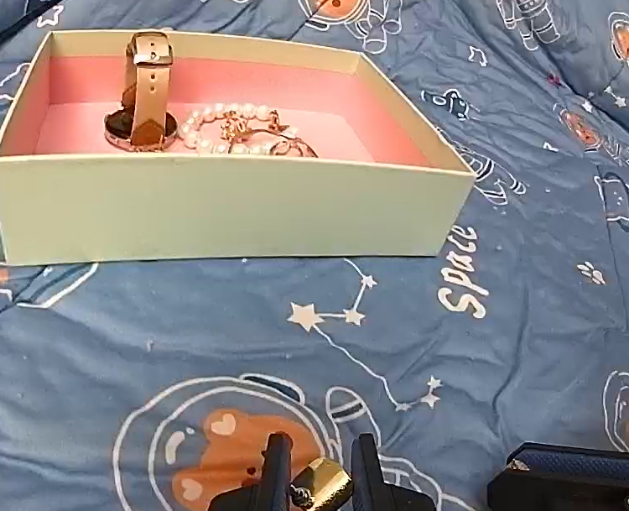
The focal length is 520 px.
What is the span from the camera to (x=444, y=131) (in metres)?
0.38

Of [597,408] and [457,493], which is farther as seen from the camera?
[597,408]

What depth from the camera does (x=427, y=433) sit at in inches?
6.61

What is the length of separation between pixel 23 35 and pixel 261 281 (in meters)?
0.27

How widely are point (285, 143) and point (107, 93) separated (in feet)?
0.38

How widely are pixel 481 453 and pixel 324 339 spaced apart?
0.07 metres

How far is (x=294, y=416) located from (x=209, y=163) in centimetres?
9.2

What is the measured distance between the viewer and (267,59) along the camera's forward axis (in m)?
0.31

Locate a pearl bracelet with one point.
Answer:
[236, 132]

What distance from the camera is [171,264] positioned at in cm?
19.9

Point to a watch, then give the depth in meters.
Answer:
(148, 98), 0.237 meters

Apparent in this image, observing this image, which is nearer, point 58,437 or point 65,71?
point 58,437

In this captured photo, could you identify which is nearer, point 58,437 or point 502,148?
point 58,437

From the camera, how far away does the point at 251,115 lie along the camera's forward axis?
1.022 ft

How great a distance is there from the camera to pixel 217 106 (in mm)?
302

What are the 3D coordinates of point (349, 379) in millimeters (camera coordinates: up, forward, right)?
(-43, 178, 12)

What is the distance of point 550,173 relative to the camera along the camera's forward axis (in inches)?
14.83

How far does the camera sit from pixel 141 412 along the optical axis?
5.69 inches

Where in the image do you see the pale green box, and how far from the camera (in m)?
[227,211], 0.195 m

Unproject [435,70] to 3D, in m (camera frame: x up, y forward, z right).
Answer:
(0.173, 0.447, 0.110)
